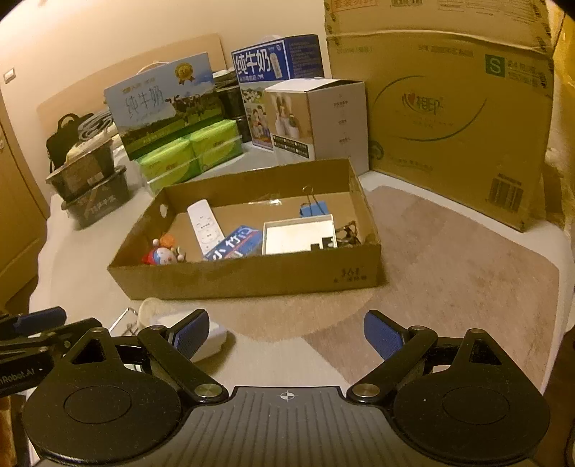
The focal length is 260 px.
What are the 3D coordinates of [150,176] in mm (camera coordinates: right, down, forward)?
(-307, -163, 534)

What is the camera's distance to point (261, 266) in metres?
0.271

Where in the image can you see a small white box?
[212, 338]

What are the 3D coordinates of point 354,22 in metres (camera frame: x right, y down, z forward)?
(0.114, -0.381, 0.322)

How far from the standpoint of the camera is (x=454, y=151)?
1.097 ft

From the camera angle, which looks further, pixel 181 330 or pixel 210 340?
pixel 210 340

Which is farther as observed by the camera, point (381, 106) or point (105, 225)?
point (105, 225)

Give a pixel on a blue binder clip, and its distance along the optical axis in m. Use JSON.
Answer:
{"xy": [313, 208], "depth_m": 0.394}

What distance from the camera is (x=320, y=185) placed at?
17.19 inches

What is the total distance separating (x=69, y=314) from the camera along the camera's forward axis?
325 mm

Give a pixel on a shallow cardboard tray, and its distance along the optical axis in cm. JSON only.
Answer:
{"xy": [252, 277], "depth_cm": 28.3}

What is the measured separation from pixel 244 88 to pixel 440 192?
51.3 centimetres

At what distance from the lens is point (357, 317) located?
0.874 feet

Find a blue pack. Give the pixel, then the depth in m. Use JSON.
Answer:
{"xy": [235, 246], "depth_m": 0.331}

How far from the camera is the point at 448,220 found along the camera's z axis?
0.351 meters

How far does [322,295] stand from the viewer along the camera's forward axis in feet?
0.968

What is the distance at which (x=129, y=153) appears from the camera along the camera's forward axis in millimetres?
533

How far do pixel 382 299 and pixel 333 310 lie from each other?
2.19 inches

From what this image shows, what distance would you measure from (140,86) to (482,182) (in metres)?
0.705

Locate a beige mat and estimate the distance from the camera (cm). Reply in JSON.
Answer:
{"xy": [449, 273], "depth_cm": 28.2}

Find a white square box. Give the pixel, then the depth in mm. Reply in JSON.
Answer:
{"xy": [300, 237], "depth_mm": 323}

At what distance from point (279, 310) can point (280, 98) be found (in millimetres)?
330

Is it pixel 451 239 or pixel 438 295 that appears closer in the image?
pixel 438 295
